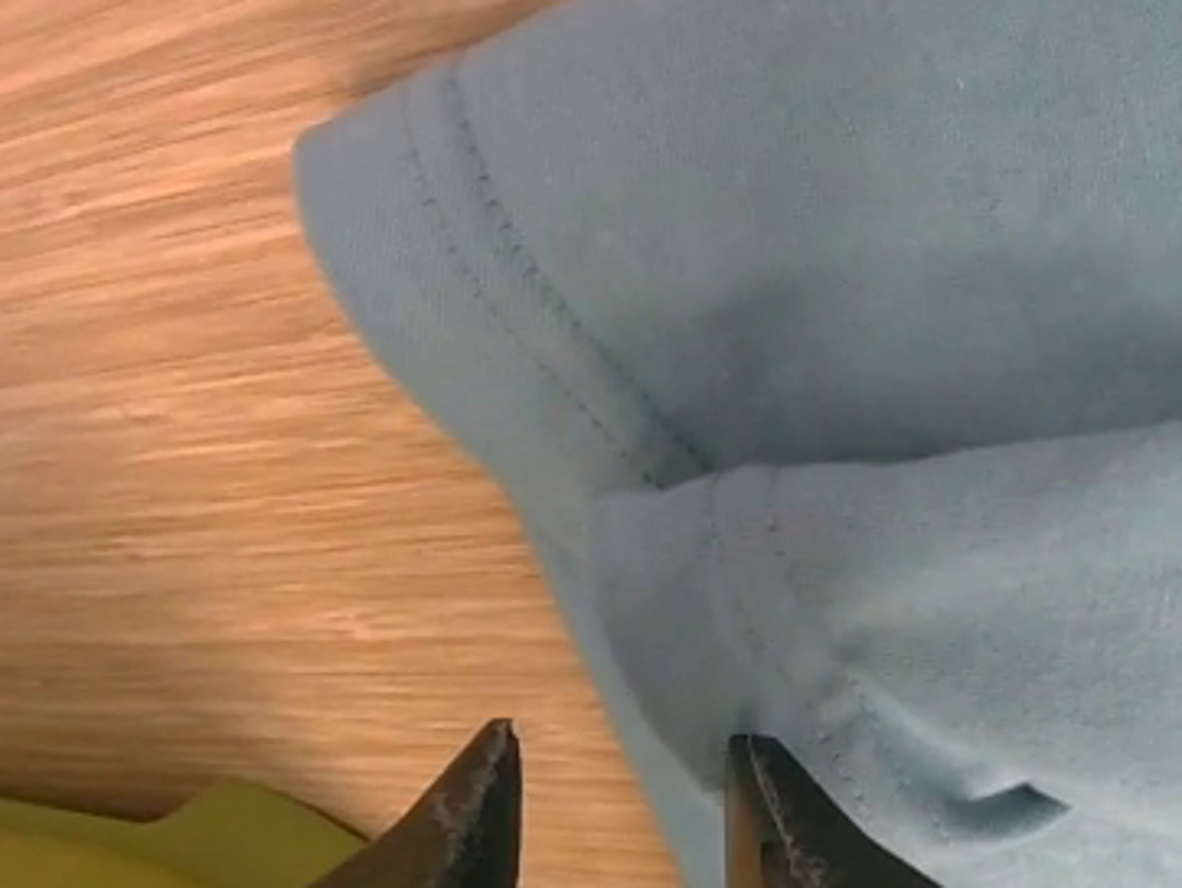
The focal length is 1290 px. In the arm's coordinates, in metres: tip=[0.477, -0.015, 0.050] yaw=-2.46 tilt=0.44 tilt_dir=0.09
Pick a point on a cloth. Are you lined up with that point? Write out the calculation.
Cloth: pixel (1059, 324)
Where the gripper would land: (661, 698)
Gap right in the picture: about 0.036 m
Gap up in the picture: about 0.051 m
Picture right, in the arm's axes = (cos(yaw), sin(yaw)) = (cos(-2.46), sin(-2.46)) = (-0.777, -0.630)
Picture up, in the arm's axes = (-sin(yaw), cos(yaw)) = (0.630, -0.777)
Move = gap right * picture right + gap up * picture up = 0.036 * (-0.777, -0.630) + 0.051 * (0.630, -0.777) = (0.004, -0.062) m
Goal = tip + move = (0.477, -0.015) + (0.004, -0.062) = (0.481, -0.077) m
Length of the move = sqrt(0.004^2 + (-0.062)^2) = 0.062 m
Lined up (within 0.02 m)? 0.062 >= 0.02, so no
